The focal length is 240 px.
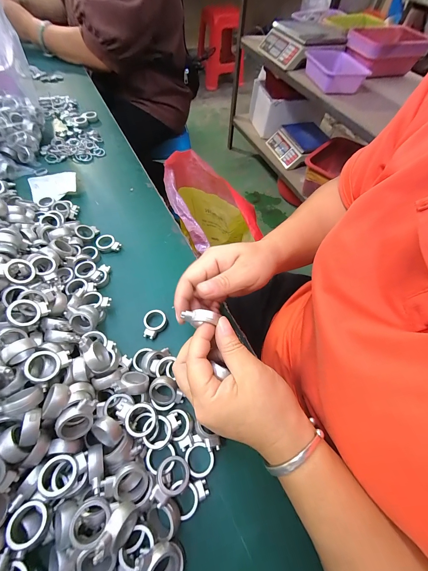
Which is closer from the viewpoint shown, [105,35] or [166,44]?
[105,35]

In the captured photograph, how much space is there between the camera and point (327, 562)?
0.15 metres

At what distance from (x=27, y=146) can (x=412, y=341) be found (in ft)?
1.98

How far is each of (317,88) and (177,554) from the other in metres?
1.31

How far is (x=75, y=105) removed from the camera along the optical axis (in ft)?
1.79

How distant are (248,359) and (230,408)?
0.128 ft

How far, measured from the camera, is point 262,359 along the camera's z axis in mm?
364

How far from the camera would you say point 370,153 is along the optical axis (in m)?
0.26

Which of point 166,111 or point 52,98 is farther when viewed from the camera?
point 166,111

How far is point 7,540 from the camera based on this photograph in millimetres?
156

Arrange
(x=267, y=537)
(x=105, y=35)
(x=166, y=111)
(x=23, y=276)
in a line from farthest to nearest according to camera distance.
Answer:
(x=166, y=111)
(x=105, y=35)
(x=23, y=276)
(x=267, y=537)

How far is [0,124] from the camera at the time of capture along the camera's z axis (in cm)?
40.2

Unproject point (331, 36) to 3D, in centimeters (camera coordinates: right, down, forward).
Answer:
(49.8, -105.6, 106.0)

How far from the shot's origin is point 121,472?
7.07 inches

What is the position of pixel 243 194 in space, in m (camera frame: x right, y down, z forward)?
(0.185, -0.562, 1.518)

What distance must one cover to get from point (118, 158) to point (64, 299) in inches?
12.92

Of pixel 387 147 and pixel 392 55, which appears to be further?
pixel 392 55

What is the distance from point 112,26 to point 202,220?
0.51 meters

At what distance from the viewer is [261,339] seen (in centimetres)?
41.0

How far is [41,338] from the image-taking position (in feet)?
0.79

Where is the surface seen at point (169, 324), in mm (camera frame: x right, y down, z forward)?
(-52, 47, 282)

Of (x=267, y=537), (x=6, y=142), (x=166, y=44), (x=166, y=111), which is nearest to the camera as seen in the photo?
(x=267, y=537)

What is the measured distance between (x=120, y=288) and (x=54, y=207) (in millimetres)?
176
